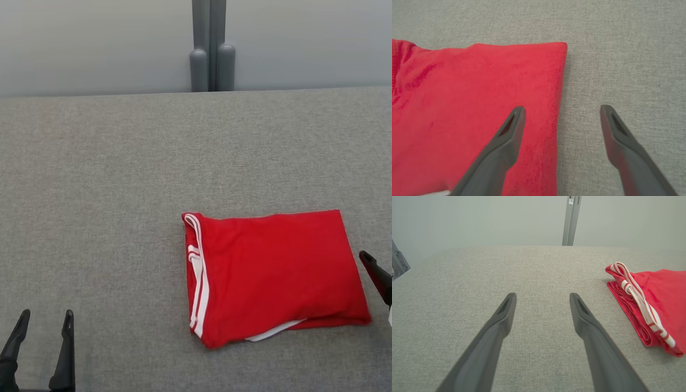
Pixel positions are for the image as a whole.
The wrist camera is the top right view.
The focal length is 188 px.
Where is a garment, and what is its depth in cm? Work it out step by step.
Position in the image: (464, 111)
Endpoints: (442, 192), (451, 48)
Apparent size = √((451 - 442)² + (192 - 48)²) = 144 px
Actual size ≈ 14.4 cm
Distance = focal length · actual size / apparent size = 188 · 14.4 / 144 = 18.8 cm
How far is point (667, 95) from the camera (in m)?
0.166
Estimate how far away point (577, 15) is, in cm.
22.5
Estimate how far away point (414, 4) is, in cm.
32.9
